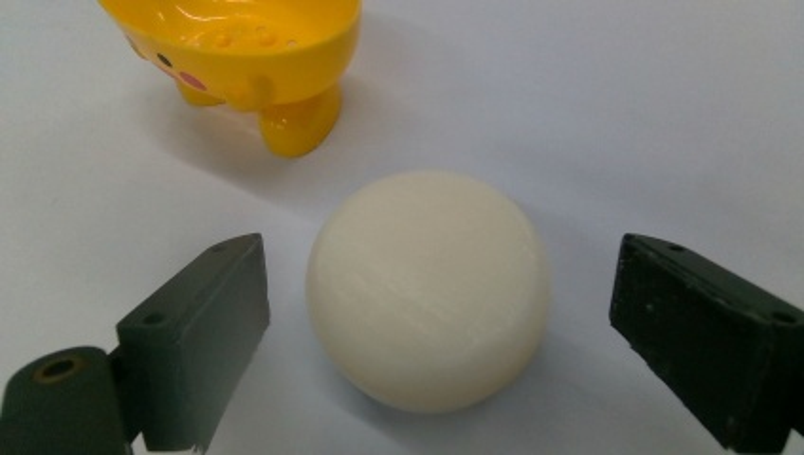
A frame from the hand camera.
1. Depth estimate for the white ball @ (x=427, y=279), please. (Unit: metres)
0.103 metres.
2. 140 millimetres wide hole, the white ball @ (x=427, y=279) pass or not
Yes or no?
Yes.
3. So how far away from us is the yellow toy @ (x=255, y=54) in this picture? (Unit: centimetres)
12.9 centimetres.
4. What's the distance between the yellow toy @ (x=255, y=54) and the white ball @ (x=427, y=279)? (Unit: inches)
3.5 inches.
